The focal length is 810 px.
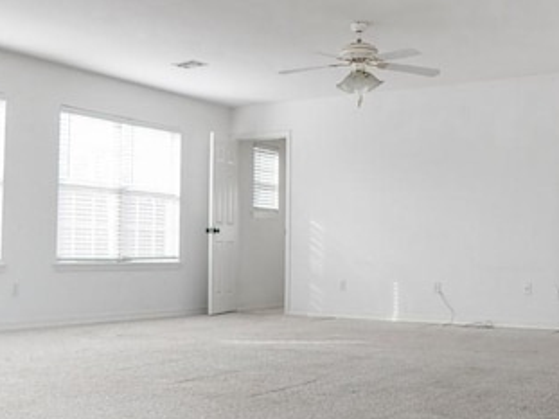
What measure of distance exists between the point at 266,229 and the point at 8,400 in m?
6.85

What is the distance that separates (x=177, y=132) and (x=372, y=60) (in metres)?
3.38

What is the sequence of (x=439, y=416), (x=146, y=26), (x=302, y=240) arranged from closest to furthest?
(x=439, y=416)
(x=146, y=26)
(x=302, y=240)

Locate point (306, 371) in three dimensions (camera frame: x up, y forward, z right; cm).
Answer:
(-99, 501, 16)

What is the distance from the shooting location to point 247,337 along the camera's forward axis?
6.99 m

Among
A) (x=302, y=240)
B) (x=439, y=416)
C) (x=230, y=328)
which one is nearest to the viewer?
(x=439, y=416)

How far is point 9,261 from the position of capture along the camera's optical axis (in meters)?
7.38

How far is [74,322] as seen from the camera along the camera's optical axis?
794 cm

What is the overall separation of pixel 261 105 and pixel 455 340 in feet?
13.9

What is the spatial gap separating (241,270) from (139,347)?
406 centimetres

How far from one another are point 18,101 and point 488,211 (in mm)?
4789

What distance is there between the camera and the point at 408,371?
5.05m

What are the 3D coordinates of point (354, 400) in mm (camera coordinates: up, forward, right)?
(-946, 4072, 373)

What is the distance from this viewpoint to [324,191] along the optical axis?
31.1 ft

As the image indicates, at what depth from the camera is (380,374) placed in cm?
489

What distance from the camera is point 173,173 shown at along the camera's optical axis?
9.38 metres

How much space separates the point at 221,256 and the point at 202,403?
218 inches

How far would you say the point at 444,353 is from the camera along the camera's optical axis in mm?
5995

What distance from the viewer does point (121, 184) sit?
8.65 metres

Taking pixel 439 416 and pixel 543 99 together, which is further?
pixel 543 99

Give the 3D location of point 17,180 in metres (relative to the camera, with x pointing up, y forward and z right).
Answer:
(0.27, 7.45, -2.43)

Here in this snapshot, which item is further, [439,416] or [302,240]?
[302,240]
